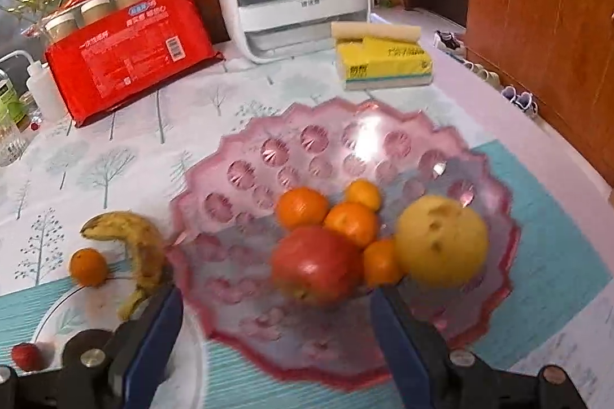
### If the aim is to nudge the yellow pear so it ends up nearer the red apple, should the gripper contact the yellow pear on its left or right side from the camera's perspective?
right

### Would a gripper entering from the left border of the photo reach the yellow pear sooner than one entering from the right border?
no

